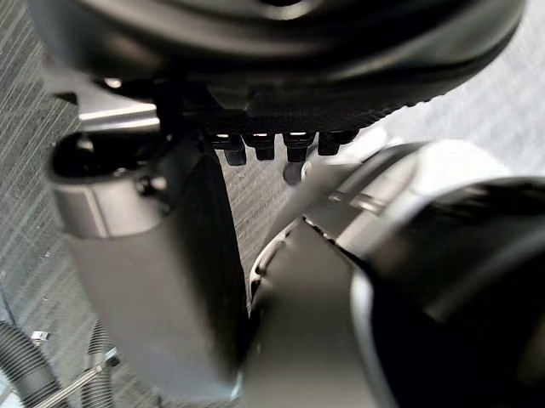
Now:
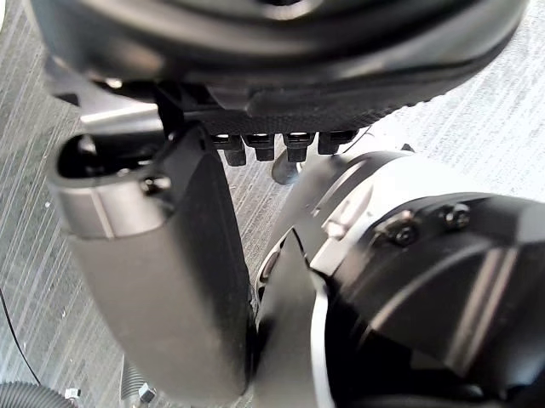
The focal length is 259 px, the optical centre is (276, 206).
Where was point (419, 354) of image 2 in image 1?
out of view
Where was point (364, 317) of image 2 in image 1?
moved
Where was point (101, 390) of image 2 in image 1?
[68, 334]
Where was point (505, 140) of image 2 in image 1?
hidden
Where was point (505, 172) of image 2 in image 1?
hidden
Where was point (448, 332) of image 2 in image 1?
out of view
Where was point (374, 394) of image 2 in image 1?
out of view
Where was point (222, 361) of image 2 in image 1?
moved
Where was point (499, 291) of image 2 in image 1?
out of view
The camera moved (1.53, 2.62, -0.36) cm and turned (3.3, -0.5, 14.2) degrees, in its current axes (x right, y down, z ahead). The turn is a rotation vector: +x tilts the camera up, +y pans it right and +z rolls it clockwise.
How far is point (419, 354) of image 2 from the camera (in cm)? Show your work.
Same point in image 1: out of view, so can't triangulate
Depth ≈ 6.3 cm
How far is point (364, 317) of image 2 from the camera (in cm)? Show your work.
Same point in image 1: it moved, so can't triangulate
Depth ≈ 6.9 cm
